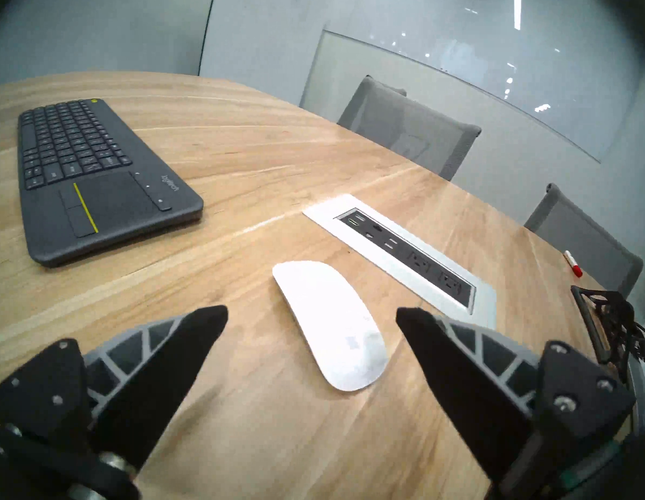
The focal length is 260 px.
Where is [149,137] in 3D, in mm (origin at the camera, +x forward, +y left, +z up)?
(330, 244, 159)

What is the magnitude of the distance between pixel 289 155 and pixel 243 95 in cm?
47.6

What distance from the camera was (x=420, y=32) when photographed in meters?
1.99

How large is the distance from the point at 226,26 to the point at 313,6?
2.953ft

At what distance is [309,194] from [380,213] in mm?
111

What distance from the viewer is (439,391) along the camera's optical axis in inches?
3.22

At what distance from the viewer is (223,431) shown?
12.0 cm

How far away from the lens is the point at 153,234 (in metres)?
0.20

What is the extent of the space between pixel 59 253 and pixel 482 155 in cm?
263.3

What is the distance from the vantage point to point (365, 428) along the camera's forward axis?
0.480ft

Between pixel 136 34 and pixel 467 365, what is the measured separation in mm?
2331

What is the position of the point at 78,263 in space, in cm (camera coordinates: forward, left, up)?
(15.3, 16.9, -1.1)

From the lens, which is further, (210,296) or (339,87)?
(339,87)

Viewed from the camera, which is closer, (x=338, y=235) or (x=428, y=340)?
(x=428, y=340)

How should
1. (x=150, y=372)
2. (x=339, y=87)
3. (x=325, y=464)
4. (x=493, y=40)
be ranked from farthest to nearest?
(x=339, y=87)
(x=493, y=40)
(x=325, y=464)
(x=150, y=372)

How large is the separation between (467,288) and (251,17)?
7.735 ft

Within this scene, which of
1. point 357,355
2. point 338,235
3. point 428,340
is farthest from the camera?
point 338,235

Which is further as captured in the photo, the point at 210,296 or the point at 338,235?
the point at 338,235

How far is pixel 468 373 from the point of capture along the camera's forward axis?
70mm

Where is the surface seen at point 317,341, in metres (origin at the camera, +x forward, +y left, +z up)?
(0.164, 0.003, -0.057)

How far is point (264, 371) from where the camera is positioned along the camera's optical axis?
153mm

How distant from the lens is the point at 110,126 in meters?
0.28

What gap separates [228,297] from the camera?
0.604 feet
